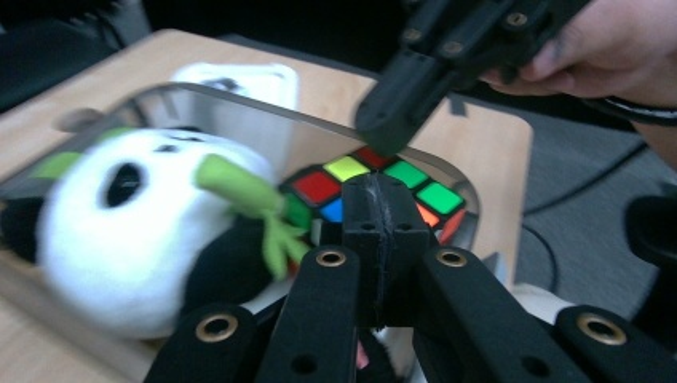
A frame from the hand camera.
Guess how far pixel (567, 273) is from the lens.
1) 18.7 in 2) 40.9 in
2

How far does pixel (74, 292) lie from the point of view of this shot?
1) 13.6 in 2) 6.6 in 3) 27.8 in 4) 3.2 in
2

Is pixel (19, 361) at less than 20 in from the camera?
1) No 2) Yes
2

What's the straight distance from pixel (567, 273) over to pixel (647, 107)?
1) 77.2 in 2) 41.2 in 3) 144.4 in 4) 22.0 in
2

Estimate the camera's range to pixel (179, 78).
1) 10.3 in 2) 18.5 in
2

